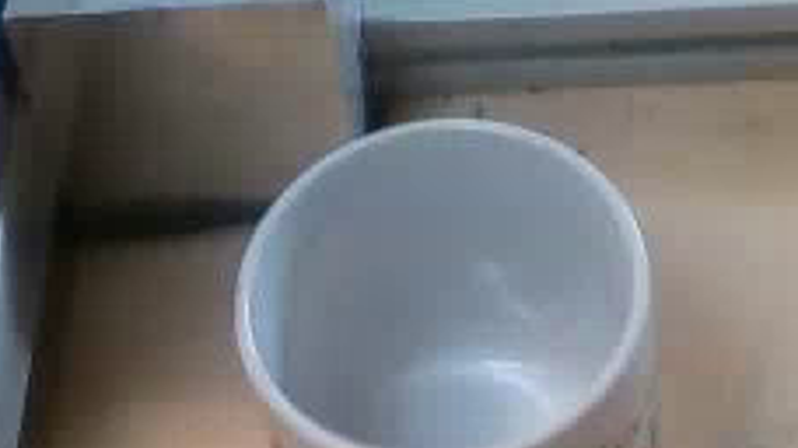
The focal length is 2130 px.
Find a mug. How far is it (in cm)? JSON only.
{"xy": [453, 320], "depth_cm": 46.6}
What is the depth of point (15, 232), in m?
0.490
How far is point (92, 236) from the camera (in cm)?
53.8
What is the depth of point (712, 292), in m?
0.508
